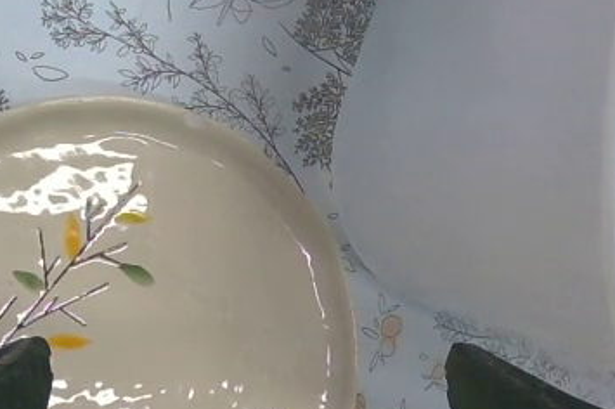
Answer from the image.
Tell me the along-axis distance from the gripper's tips to the cream plate seen at 122,229. [millimeters]
About 81 mm
Lateral shift needed to align the end effector with the cream plate seen at 122,229 (millimeters)?
Left: 45 mm
